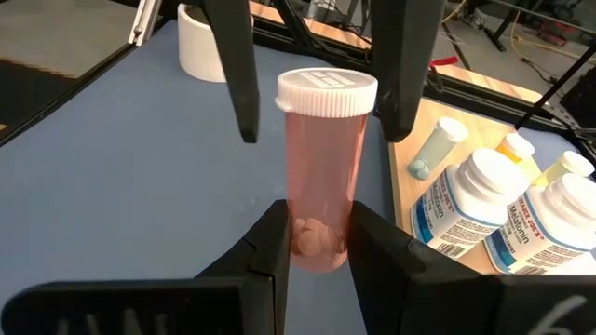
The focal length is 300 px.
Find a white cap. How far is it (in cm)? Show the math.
Pixel: (323, 92)
Edges: (277, 88), (376, 96)
Span in the image = sqrt((376 - 277)**2 + (96 - 88)**2) = 99 px
Actual span ~ 2.4 cm
Depth = focal length * actual span / span in the image = 300 * 2.4 / 99 = 7.3 cm
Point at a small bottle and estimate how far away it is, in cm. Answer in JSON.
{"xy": [458, 212], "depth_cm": 18.4}
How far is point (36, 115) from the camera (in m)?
0.27
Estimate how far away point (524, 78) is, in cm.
259.7
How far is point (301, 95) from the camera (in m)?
0.07
